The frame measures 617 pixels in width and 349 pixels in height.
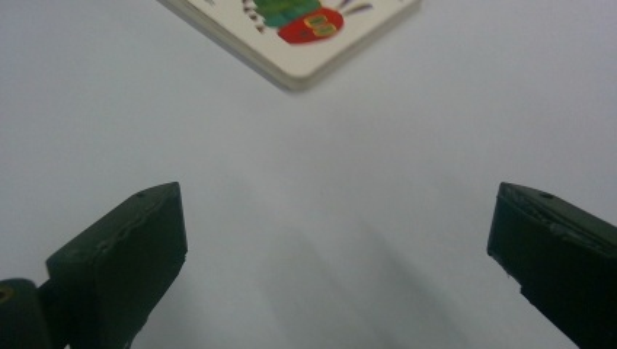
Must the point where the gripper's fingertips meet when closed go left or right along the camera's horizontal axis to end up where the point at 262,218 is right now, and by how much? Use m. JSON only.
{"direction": "left", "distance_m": 0.029}

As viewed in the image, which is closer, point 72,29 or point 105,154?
point 105,154

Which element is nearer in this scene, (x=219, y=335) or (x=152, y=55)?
(x=219, y=335)

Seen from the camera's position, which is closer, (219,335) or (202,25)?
(219,335)

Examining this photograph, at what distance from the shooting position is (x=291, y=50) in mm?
188

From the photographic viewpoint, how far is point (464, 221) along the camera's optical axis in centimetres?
14.1

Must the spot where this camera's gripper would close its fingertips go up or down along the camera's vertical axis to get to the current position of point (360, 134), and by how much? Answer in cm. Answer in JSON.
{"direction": "up", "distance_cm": 3.0}

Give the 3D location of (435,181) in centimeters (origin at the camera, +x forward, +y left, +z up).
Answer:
(15.1, -6.2, -0.3)

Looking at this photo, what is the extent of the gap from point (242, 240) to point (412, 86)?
129 millimetres

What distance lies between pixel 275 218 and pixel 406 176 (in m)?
0.066

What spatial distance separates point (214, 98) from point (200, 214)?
71 mm

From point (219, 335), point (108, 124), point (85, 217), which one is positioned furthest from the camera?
point (108, 124)

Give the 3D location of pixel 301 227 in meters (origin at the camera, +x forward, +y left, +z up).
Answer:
(0.138, 0.002, -0.023)

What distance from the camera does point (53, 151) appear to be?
158 mm

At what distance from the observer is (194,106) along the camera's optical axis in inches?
6.83

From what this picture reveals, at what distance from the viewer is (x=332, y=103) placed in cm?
17.6

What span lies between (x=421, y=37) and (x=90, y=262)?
0.711ft

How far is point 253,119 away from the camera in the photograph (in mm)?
169

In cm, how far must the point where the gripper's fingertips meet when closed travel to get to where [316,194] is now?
3.5

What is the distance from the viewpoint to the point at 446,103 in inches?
6.95

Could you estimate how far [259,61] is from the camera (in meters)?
0.192

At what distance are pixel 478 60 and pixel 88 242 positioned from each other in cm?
21.8

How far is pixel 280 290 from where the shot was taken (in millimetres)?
125

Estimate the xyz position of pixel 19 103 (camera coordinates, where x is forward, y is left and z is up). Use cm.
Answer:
(17.4, 15.9, 4.0)

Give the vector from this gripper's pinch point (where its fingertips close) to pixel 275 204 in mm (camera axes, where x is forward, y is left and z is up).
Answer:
(32, 23, -5)

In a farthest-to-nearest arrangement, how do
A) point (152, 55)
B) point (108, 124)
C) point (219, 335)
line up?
point (152, 55)
point (108, 124)
point (219, 335)

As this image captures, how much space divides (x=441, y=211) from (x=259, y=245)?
0.083 m
